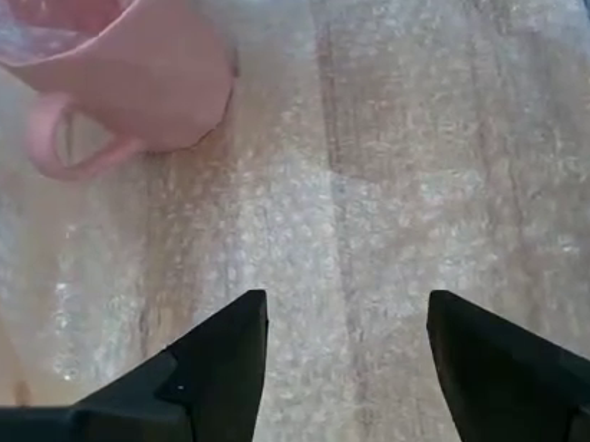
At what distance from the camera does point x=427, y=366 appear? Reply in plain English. Point x=427, y=366 lies at roughly 20.6 cm from the camera.
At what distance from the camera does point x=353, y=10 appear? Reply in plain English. Point x=353, y=10 lies at roughly 26.6 cm from the camera.
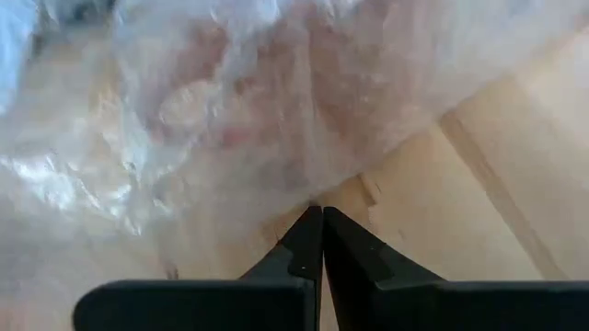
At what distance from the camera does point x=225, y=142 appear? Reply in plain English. Point x=225, y=142 lies at roughly 14.6 cm from the camera.
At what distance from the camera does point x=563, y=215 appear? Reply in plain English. Point x=563, y=215 lies at roughly 11.6 cm from the camera.
